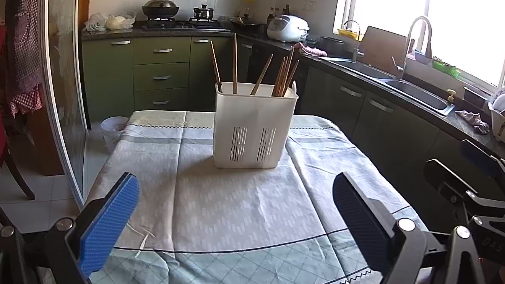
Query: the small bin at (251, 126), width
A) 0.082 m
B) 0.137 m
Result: B) 0.137 m
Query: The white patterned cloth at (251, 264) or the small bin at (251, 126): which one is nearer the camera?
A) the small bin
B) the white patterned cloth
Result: B) the white patterned cloth
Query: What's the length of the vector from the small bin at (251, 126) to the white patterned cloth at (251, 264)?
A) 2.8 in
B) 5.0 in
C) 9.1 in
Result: C) 9.1 in
